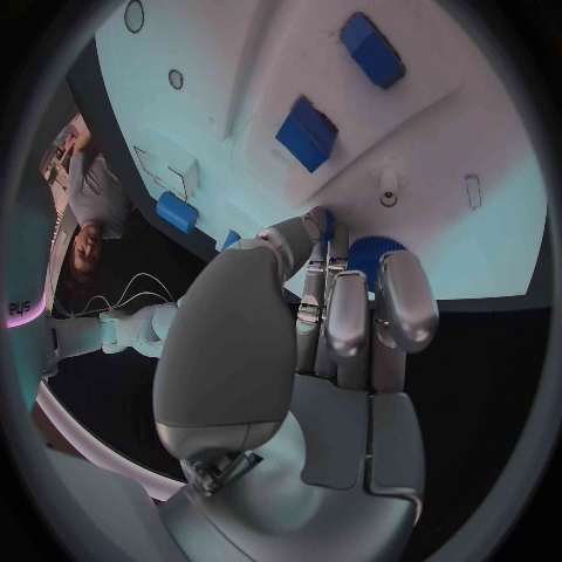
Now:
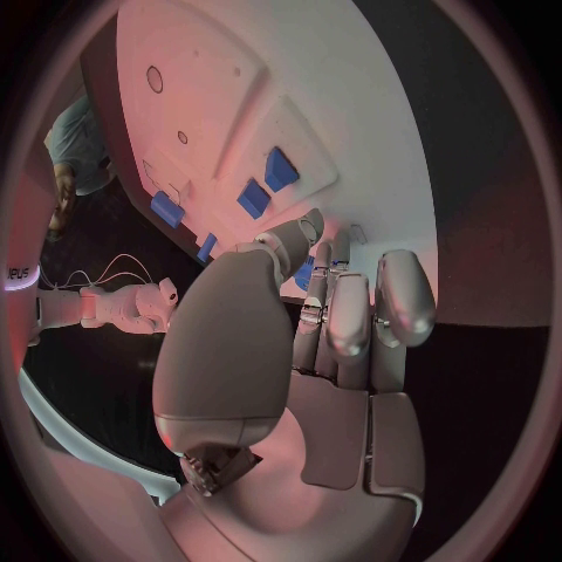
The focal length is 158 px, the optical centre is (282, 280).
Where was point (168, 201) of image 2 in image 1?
[175, 202]
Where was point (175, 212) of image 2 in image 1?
[184, 213]
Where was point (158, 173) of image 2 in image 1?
[154, 159]
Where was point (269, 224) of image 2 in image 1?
[323, 195]
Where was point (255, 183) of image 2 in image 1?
[308, 107]
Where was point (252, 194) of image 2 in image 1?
[305, 123]
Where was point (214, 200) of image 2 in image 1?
[232, 179]
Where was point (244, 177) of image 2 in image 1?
[282, 107]
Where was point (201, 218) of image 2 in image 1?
[218, 214]
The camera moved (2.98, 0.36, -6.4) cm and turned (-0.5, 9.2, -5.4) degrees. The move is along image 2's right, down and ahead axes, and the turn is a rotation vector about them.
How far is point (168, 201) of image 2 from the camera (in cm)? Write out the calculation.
Match in image 1: (175, 202)
Lens distortion: too large to triangulate
Depth ≈ 22.4 cm
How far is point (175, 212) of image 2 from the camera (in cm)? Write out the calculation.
Match in image 1: (184, 213)
Lens distortion: too large to triangulate
Depth ≈ 23.5 cm
